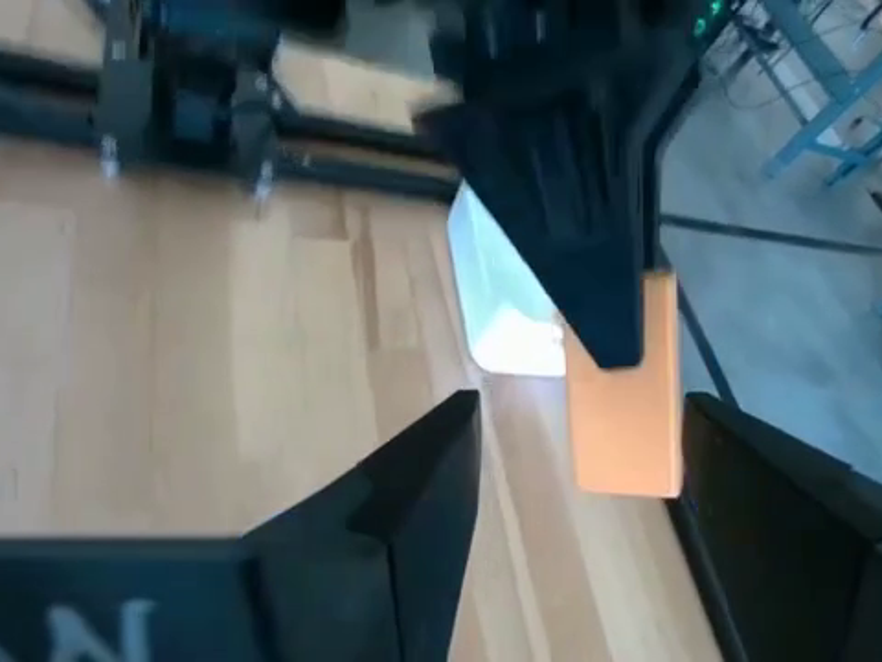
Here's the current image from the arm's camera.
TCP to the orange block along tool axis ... 51mm
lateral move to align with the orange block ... 18mm right
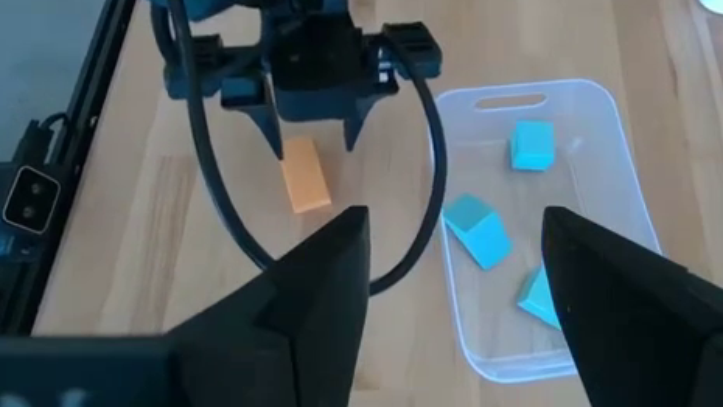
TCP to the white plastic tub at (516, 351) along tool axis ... 199mm
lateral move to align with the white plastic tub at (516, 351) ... 75mm right
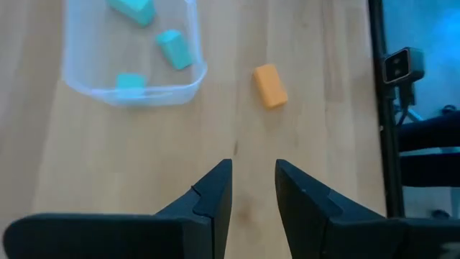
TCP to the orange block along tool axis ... 246mm
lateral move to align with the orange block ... 45mm right
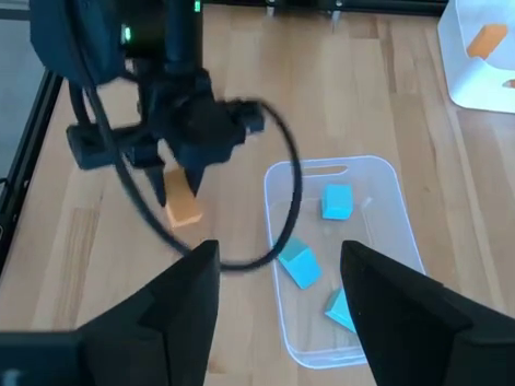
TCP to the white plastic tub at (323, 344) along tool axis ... 198mm
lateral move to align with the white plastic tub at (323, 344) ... 75mm right
